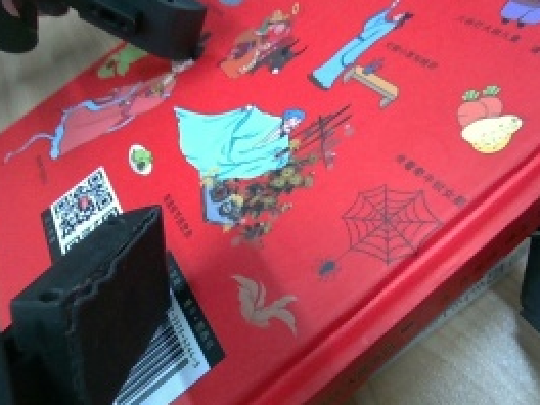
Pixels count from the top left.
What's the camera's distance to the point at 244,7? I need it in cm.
The distance between the lens and the point at 244,7 is 17.2 centimetres.
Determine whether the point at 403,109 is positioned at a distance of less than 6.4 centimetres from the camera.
No.
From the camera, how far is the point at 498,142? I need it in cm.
Measured from the camera, the point at 498,142 is 7.9 centimetres away.
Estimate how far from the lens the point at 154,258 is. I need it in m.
The camera sees the point at 154,258 at a depth of 0.084 metres.
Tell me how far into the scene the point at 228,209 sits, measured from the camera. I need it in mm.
The point at 228,209 has a depth from the camera of 101 millimetres.
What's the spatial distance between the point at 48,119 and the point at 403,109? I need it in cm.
The direct distance between the point at 48,119 and the point at 403,109 works out to 15.1 centimetres.
